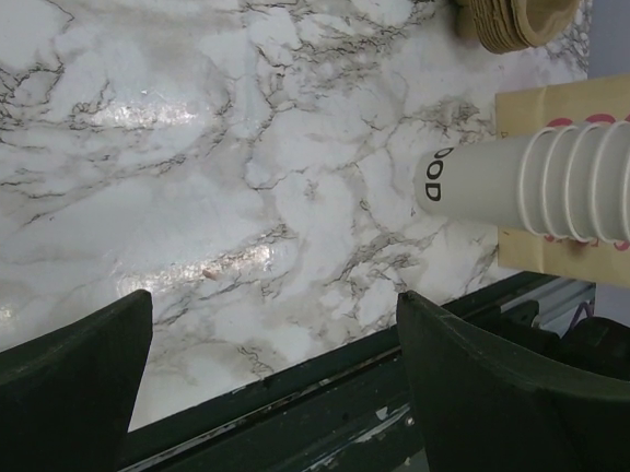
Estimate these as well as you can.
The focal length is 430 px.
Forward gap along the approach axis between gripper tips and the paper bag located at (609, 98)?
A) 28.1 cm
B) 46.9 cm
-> A) 28.1 cm
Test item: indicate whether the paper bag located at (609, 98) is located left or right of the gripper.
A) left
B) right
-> B) right
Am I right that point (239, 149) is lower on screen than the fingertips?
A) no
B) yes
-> A) no
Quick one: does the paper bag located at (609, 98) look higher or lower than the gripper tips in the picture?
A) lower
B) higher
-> B) higher
